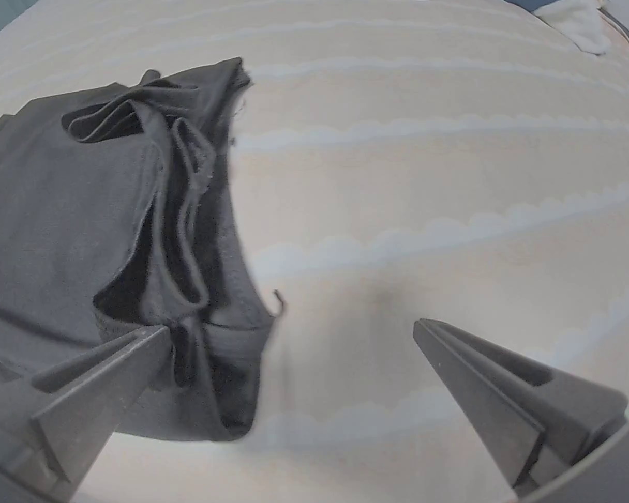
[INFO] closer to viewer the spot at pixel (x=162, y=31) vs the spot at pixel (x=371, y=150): spot at pixel (x=371, y=150)
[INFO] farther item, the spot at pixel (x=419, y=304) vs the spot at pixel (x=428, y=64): spot at pixel (x=428, y=64)
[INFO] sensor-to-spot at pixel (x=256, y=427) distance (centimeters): 10
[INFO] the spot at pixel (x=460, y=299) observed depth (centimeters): 12
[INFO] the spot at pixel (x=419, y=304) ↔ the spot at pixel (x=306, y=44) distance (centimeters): 22
